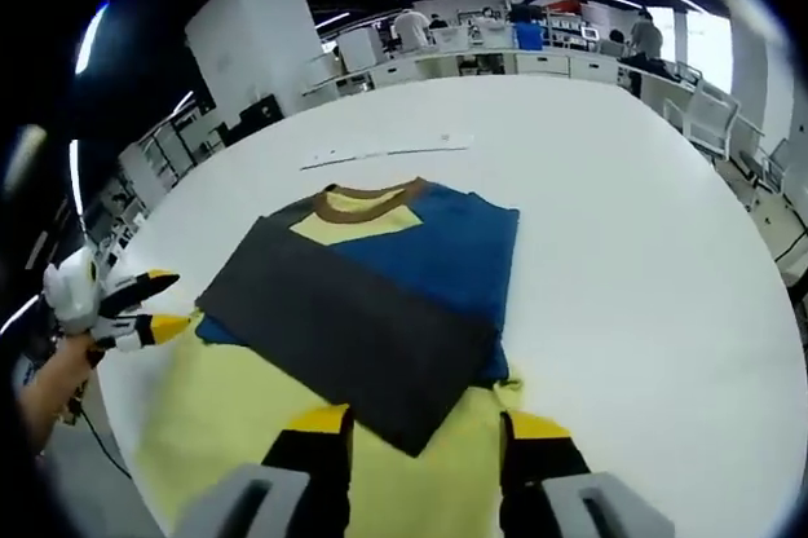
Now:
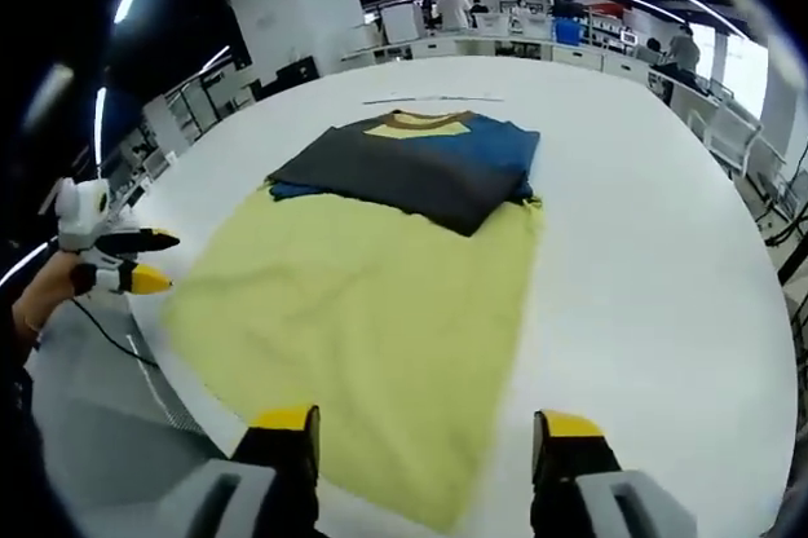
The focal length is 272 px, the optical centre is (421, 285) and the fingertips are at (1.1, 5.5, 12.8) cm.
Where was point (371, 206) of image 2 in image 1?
[291, 384]
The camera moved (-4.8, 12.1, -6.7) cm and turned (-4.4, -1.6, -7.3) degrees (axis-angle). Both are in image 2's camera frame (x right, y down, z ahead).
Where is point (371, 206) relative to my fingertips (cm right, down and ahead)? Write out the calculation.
Match in image 1: (291, 384)
Lens distortion: too large to triangulate
Depth by eye ≈ 24.1 cm
Right of the camera ≈ -4.6 cm
Down from the camera ≈ -7.3 cm
Offset = (right, down, depth) - fingertips = (-4.6, -7.3, 24.1) - (1.1, 5.5, 12.8) = (-5.7, -12.8, 11.3) cm
Would closing now pinch that exact spot? no
